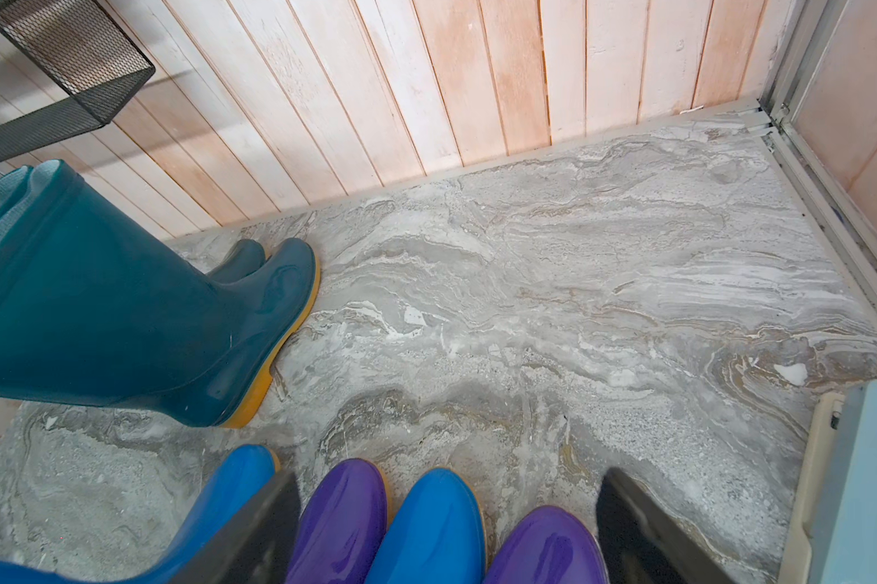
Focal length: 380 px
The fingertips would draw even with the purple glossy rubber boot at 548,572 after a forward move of 0.09 meters.
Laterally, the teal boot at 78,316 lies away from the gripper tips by 0.30 meters left.
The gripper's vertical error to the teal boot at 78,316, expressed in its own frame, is 0.07 meters down.
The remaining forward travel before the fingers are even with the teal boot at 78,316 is 0.19 meters.
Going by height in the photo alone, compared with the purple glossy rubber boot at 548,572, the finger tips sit higher.
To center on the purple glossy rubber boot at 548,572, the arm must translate right.
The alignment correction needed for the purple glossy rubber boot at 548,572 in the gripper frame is 0.07 meters right and 0.20 meters down.
